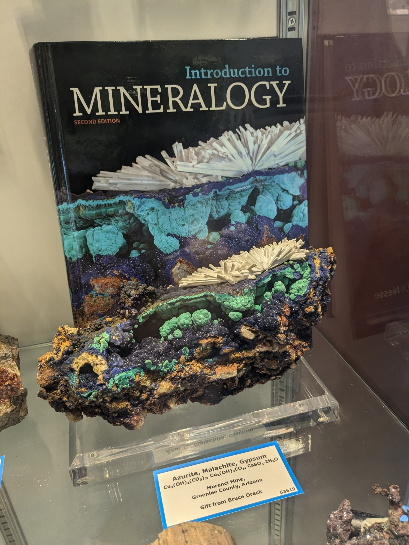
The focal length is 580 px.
Q1. Checking: how far is the white label card @ column 224, row 484 from my camera right now?
(A) 7.2 centimeters (B) 38.8 centimeters (C) 12.6 centimeters (D) 22.1 centimeters
A1. B

Q2. Checking: how far is the azurite crystal @ column 186, row 344 from my camera right now?
(A) 38.5 centimeters (B) 22.3 centimeters (C) 115.4 centimeters (D) 66.7 centimeters
A2. A

Q3. Checking: how far is the clear acrylic stand from my camera right now?
(A) 92.9 centimeters (B) 43.7 centimeters
A3. B

Q4. Which of these two is the bigger thing: the white label card @ column 224, row 484, the azurite crystal @ column 186, row 344?
(A) the white label card (B) the azurite crystal
A4. B

Q5. The clear acrylic stand length?
(A) 12.5 centimeters (B) 20.4 centimeters
A5. B

